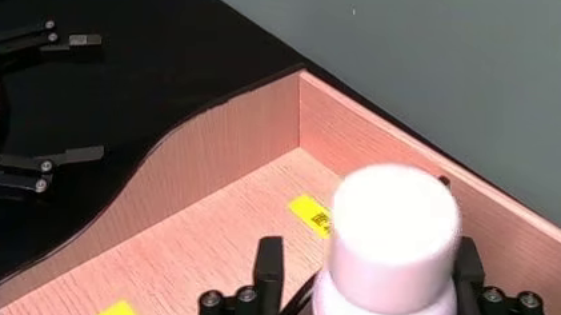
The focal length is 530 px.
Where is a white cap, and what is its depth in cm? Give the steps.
Position in the image: (396, 216)
Opposite edges: (390, 314), (399, 166)
Size in pixels = √((399 − 390)² + (314 − 166)²) = 148 px
Real size ≈ 3.9 cm
Distance = focal length × real size ÷ size in pixels = 530 × 3.9 ÷ 148 = 14.0 cm
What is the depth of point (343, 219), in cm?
13.6
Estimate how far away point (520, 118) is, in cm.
39.5
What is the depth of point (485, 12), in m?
0.386
